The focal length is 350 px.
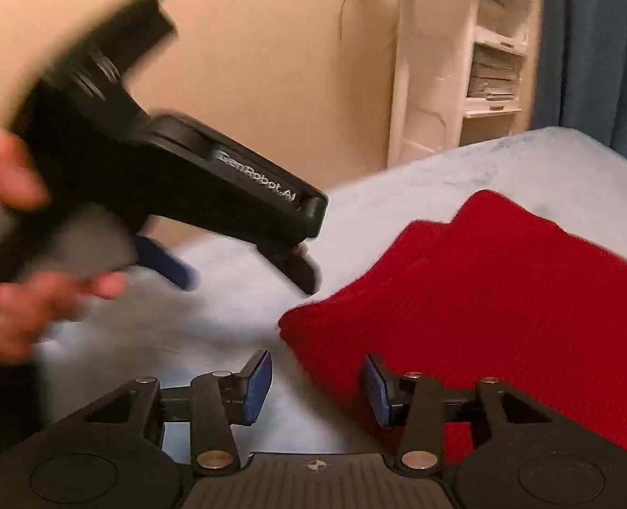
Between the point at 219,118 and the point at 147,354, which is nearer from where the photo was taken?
the point at 147,354

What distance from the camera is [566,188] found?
56.2 cm

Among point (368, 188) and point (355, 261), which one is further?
point (368, 188)

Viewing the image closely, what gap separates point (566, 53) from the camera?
0.849 meters

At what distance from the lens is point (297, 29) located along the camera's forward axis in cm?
75.7

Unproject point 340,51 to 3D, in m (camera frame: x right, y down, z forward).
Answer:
(0.072, -0.574, 0.859)

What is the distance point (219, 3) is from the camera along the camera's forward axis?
0.613 m

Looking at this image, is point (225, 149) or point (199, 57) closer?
point (225, 149)

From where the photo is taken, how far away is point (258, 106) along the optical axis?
820 millimetres

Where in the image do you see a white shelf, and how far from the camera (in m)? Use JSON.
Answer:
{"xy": [493, 69], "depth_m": 0.947}

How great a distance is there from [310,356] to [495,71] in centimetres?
121.2

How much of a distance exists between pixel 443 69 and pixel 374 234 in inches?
29.52

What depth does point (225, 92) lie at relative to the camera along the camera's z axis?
746mm

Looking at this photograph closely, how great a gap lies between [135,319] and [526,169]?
28.29 inches

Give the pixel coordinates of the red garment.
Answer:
(498, 319)

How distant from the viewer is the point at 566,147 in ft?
2.608

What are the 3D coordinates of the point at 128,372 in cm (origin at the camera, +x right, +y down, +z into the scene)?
(-15.3, 9.3, 24.5)

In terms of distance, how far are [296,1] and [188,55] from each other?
1.008ft

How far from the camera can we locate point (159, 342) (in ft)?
0.892

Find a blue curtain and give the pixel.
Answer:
(609, 60)
